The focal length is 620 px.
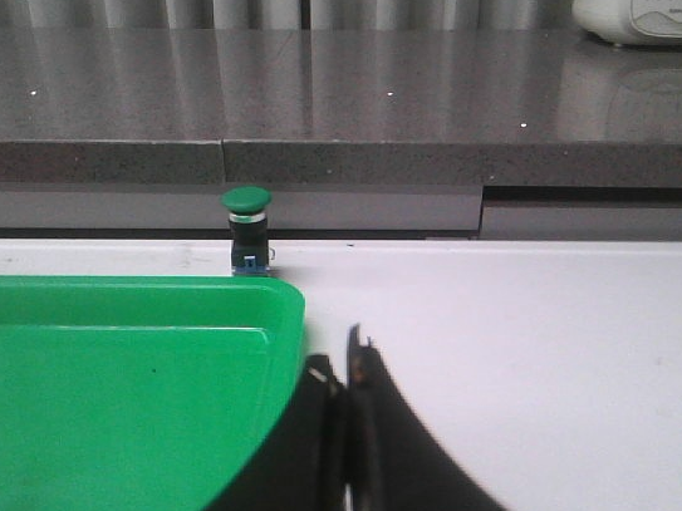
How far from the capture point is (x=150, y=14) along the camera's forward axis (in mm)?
1096

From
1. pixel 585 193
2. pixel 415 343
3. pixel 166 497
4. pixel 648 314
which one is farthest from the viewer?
pixel 585 193

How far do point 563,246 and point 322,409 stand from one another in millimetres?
507

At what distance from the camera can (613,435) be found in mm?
356

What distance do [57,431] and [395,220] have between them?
327 mm

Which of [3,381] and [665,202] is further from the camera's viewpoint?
[665,202]

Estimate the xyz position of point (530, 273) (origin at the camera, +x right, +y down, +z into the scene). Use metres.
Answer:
(0.157, 0.014, 0.516)

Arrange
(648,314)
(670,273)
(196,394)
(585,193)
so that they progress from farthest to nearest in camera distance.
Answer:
(585,193) > (670,273) > (648,314) > (196,394)

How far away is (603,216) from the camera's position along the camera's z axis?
21.94 inches

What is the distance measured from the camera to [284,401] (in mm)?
339

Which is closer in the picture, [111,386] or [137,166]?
[111,386]

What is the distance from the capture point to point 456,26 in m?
1.070

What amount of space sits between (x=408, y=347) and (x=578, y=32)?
2.683 feet

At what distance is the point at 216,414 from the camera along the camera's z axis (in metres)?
0.365

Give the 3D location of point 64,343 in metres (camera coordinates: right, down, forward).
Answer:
(-0.188, 0.060, 0.424)

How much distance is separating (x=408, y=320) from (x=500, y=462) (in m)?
0.136

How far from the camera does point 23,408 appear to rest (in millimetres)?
368

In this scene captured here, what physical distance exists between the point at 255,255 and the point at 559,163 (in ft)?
0.870

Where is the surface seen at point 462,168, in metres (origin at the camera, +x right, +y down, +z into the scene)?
(0.104, -0.074, 0.526)

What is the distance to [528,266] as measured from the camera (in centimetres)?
52.4

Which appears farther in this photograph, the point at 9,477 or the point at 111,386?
the point at 111,386

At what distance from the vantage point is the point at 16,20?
1.114 meters

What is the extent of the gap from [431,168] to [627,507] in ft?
0.977
